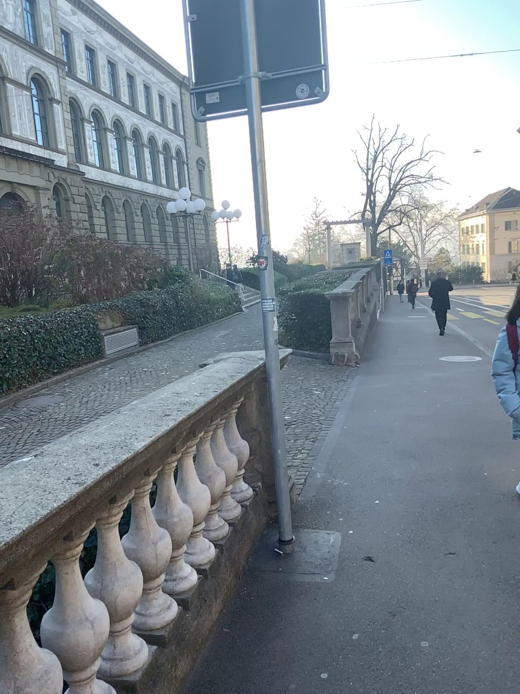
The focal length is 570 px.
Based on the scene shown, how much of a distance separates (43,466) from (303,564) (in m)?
2.00

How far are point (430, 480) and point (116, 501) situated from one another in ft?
10.5

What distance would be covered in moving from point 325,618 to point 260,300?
156 cm

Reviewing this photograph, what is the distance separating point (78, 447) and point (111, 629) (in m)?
0.66

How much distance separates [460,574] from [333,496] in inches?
49.5

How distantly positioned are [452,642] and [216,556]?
3.72 ft

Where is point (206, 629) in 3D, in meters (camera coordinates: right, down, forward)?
(-0.23, 1.24, 2.46)

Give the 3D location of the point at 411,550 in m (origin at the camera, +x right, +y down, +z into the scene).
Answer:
(0.87, 1.19, 3.26)

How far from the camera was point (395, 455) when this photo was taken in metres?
4.96

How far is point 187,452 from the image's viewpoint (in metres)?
2.51

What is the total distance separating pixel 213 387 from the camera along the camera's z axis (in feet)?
8.66

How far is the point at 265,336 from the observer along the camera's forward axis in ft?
10.3

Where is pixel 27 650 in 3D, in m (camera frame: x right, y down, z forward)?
(-0.57, 0.77, 1.43)

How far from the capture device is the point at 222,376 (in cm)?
282

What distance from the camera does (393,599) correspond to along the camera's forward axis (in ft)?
9.10

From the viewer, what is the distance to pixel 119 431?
1.90 meters

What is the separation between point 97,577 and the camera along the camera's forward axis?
186cm

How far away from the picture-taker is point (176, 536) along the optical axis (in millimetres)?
2420
